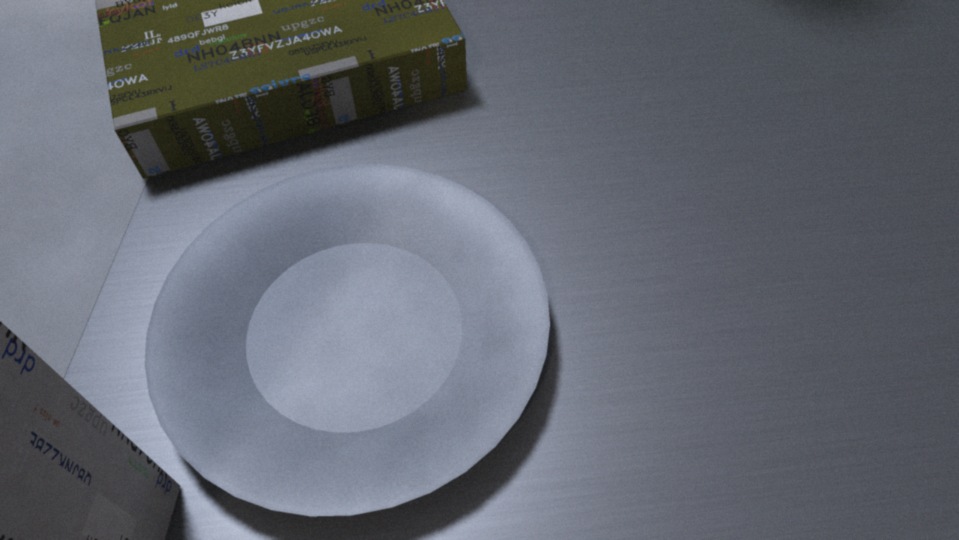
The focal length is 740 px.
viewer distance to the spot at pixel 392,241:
30.3 centimetres.
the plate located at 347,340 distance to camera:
27.9 centimetres.
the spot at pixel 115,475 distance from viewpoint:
20.9 centimetres.
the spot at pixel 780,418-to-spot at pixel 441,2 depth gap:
8.3 centimetres.
